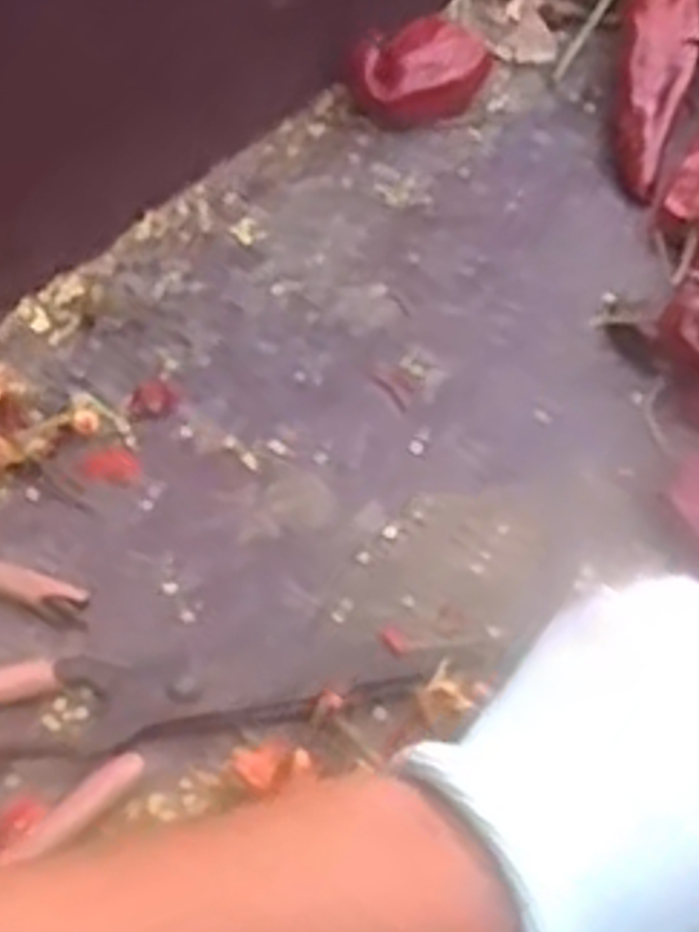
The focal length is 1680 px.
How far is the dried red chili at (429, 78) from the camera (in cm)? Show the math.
Opposite edges: (352, 98), (489, 47)
Real span ~ 5.5 cm
Span in the image = sqrt((489 - 352)**2 + (98 - 47)**2) = 146 px
Depth = focal length * real span / span in the image = 1680 * 5.5 / 146 = 63.3 cm
